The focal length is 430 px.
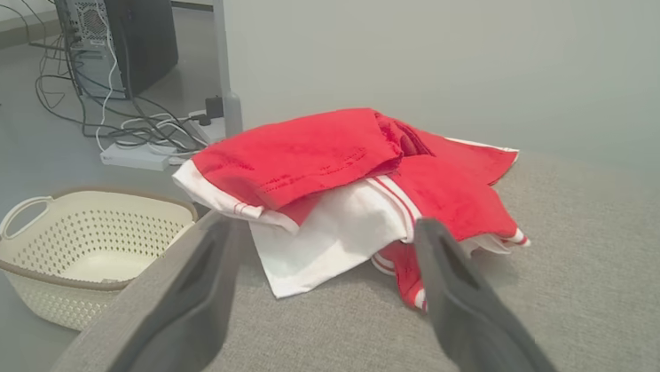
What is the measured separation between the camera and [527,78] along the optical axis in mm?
743

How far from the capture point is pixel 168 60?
6.512 feet

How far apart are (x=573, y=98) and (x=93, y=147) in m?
1.284

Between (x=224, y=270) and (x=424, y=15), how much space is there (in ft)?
2.520

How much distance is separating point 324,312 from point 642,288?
22.6 centimetres

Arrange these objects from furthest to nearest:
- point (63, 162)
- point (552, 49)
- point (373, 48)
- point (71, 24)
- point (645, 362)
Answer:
point (71, 24)
point (63, 162)
point (373, 48)
point (552, 49)
point (645, 362)

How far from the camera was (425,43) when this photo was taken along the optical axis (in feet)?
2.581

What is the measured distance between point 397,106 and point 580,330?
64.3cm

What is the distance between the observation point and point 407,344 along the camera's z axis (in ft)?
0.875

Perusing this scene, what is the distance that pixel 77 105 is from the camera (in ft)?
5.232

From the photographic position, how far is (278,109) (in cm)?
98.9

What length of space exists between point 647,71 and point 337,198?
63.4 centimetres

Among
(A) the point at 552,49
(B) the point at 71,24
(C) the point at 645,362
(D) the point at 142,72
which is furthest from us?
(D) the point at 142,72

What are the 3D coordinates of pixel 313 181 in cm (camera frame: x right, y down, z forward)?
(-1.0, -0.3, 28.4)

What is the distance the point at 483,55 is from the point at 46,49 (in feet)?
7.273

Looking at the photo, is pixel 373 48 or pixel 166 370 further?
pixel 373 48

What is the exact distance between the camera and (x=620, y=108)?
27.65 inches

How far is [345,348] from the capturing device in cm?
26.6

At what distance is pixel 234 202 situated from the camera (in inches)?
11.36

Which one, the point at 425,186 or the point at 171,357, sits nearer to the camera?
the point at 171,357

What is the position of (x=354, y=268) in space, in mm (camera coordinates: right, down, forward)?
(18, 61, 319)

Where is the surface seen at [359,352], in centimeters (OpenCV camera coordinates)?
(1.8, 10.2, 26.3)

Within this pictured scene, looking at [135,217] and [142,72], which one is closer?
[135,217]
